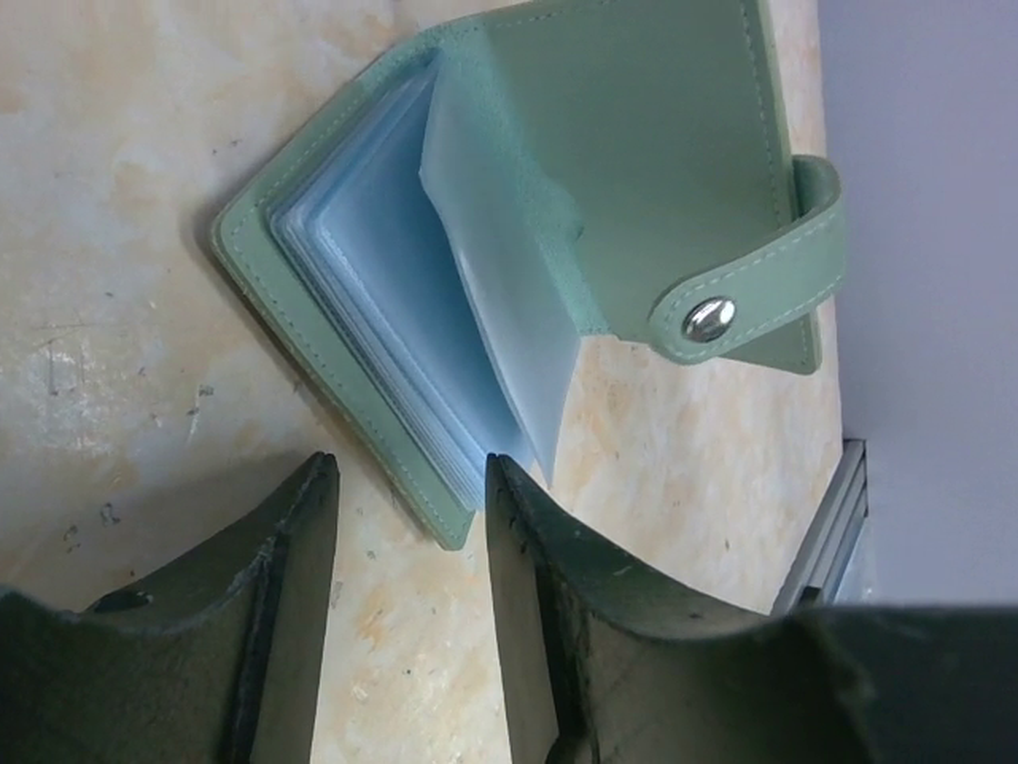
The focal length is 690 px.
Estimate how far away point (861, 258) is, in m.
0.58
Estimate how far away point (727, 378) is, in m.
0.35
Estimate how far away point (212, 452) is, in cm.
13.4
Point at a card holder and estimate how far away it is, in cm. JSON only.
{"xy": [643, 226], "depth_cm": 16.5}
